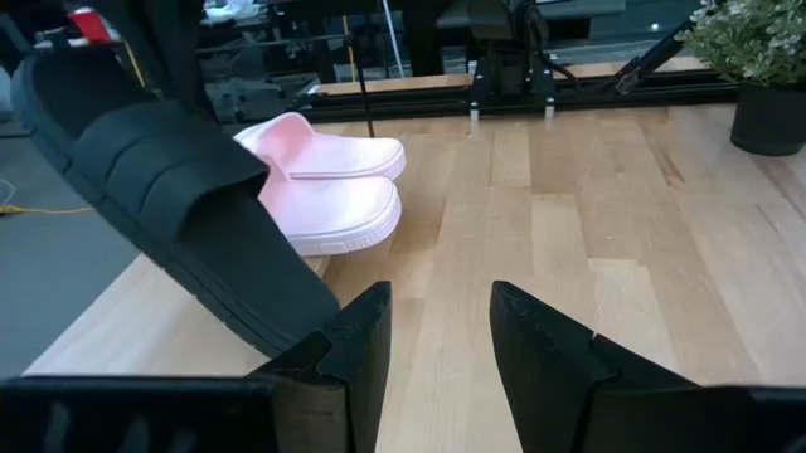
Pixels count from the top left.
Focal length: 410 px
Operator: Scanning the gripper left-to-right across the camera view, does it line up with the pink slide seen at [315, 156] before or after crossing where it is now?
Robot: Before
Operator: If the gripper were lined up over the black slide seen at [164, 174] but meant to reach the pink slide seen at [315, 156], which way should it shift in the image, left or right?
Robot: Right
Operator: If the only one of the pink slide seen at [315, 156] and the black slide seen at [164, 174] left unmoved is the one nearest the lens, is the black slide seen at [164, 174] left unmoved?
Robot: Yes
